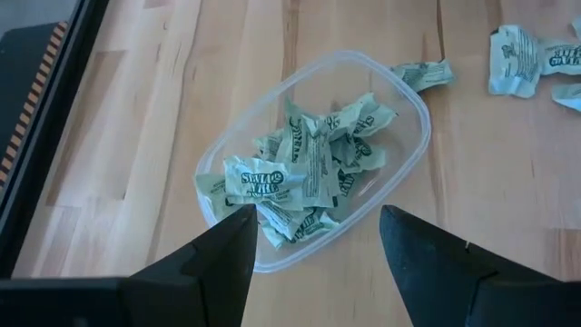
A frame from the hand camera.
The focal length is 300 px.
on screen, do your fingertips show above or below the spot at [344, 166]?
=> Below.
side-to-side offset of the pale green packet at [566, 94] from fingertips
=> Right 17 centimeters.
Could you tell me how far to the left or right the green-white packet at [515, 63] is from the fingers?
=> Right 14 centimeters.
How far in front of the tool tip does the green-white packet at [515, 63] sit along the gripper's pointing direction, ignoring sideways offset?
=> About 12 centimeters.
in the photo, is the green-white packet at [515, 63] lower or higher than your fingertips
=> Higher.
